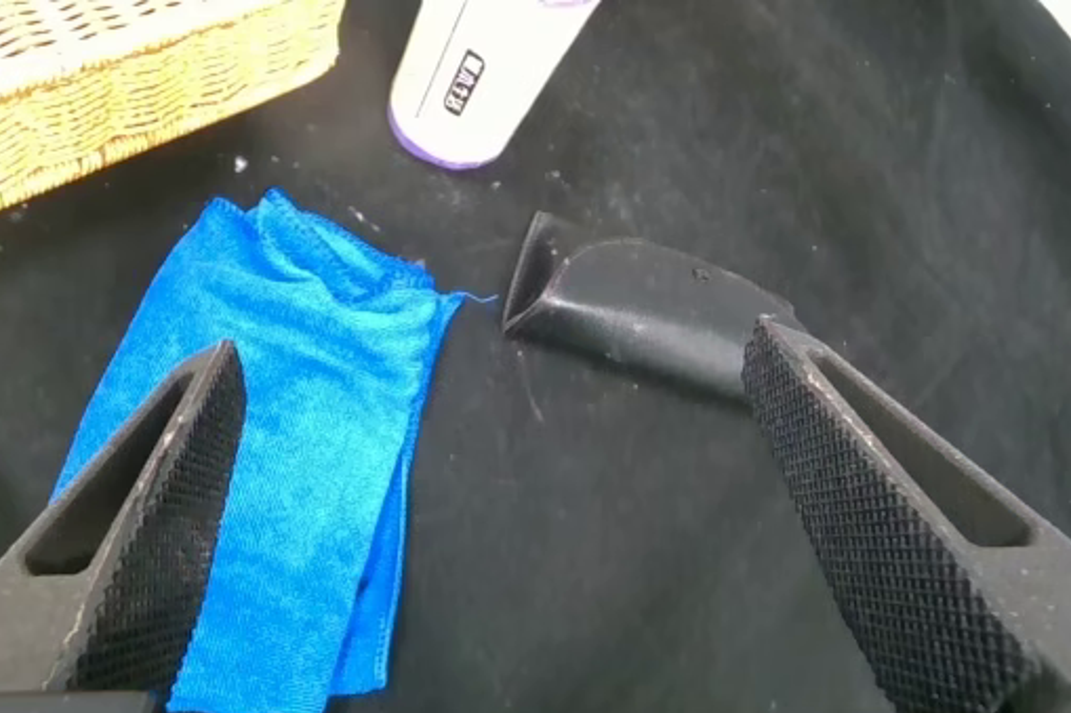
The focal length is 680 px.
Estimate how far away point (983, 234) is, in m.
0.473
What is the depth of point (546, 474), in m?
0.305
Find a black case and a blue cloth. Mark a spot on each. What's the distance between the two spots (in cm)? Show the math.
Black case: pixel (663, 327), depth ≈ 30.9 cm
Blue cloth: pixel (285, 463), depth ≈ 24.2 cm
Offset across the image ≈ 16.6 cm
Depth offset = 30.9 − 24.2 = 6.7 cm
Straight-line distance = √(offset across the image² + depth offset²) = √(16.6² + 6.7²) = 17.9 cm
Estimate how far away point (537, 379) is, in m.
0.318
